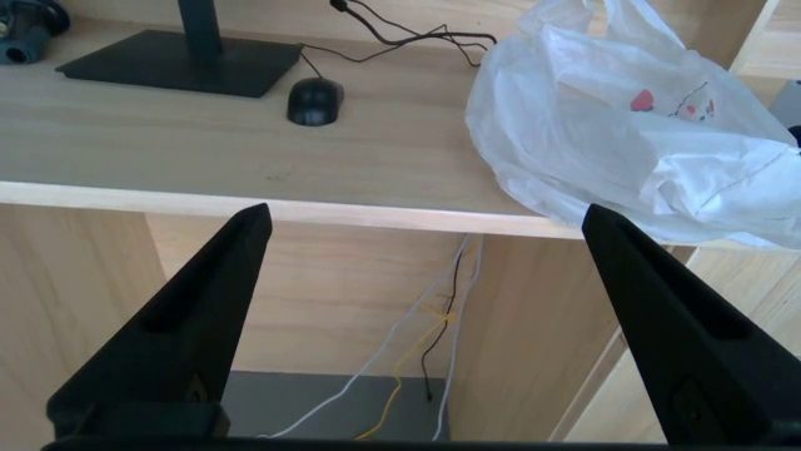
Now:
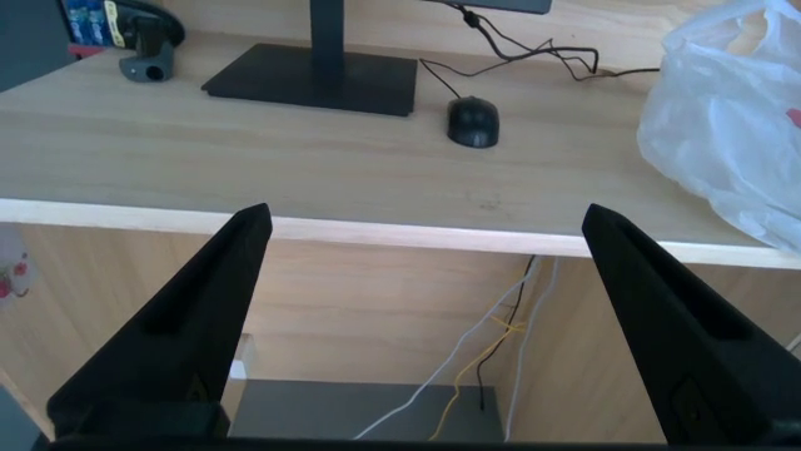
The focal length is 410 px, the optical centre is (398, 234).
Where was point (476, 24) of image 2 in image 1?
[344, 8]
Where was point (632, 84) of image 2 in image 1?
hidden
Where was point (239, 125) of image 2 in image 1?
[72, 104]
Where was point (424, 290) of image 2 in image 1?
[361, 280]
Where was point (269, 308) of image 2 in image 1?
hidden
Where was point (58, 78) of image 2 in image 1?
out of view
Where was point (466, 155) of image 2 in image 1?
[289, 132]
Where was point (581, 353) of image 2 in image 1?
[496, 342]
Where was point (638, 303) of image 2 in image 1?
on the gripper
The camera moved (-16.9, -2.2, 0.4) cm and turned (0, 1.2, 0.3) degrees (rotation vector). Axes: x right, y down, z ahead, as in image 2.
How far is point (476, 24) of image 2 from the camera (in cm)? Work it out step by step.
In image 1: (344, 8)
Lens distortion: small
With the camera's turn undone = (344, 8) rotated by (0, -1.2, -0.3) degrees = (334, 8)
Parallax in x = 334 - 476 = -142 px
Pixels from centre = 334 - 398 = -64 px
Depth = (focal length * move right - pixels from centre * move ahead) / parallax = (410 * (-16.9) - (-64) * 0.4) / (-142) = (-6929 - (-25.6)) / (-142) = -6903.4 / (-142) = 48.6 cm
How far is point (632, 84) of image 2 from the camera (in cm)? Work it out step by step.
In image 1: hidden, so can't triangulate
Estimated depth ~ 62.5 cm
